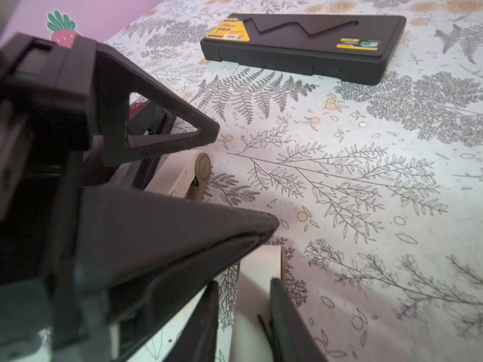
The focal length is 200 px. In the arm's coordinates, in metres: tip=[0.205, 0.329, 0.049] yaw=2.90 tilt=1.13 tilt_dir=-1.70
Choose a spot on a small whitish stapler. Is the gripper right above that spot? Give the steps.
Small whitish stapler: at (183, 181)
Spot straight below the gripper: (244, 294)
Gap right in the picture: about -0.048 m
Gap up in the picture: about 0.074 m
Picture right, in the arm's axes = (cos(yaw), sin(yaw)) = (cos(2.90), sin(2.90)) = (-0.971, 0.239)
Picture up, in the arm's axes = (-sin(yaw), cos(yaw)) = (-0.239, -0.971)
Move = gap right * picture right + gap up * picture up = -0.048 * (-0.971, 0.239) + 0.074 * (-0.239, -0.971) = (0.029, -0.083) m
New position = tip + move = (0.205, 0.329) + (0.029, -0.083) = (0.234, 0.246) m
Distance to move = sqrt(0.029^2 + (-0.083)^2) = 0.088 m
Lined up (within 0.02 m)? 0.088 >= 0.02, so no
